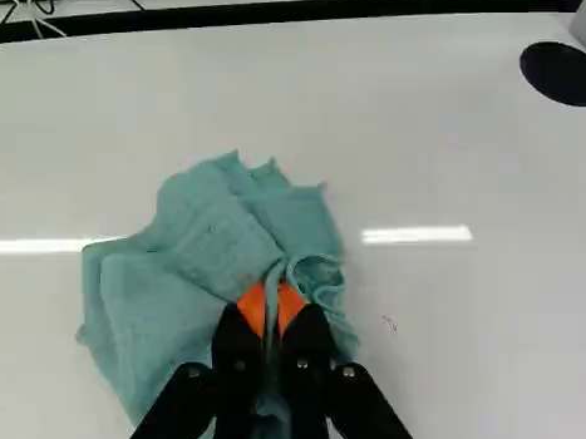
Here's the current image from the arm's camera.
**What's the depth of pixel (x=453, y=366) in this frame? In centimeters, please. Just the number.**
20.0

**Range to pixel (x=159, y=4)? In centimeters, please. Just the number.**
35.1

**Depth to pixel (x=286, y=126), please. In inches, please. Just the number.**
11.3

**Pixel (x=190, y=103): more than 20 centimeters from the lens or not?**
Yes.

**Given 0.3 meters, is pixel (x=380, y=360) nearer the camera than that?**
Yes.

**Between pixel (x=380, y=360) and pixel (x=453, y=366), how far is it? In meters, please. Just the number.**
0.049

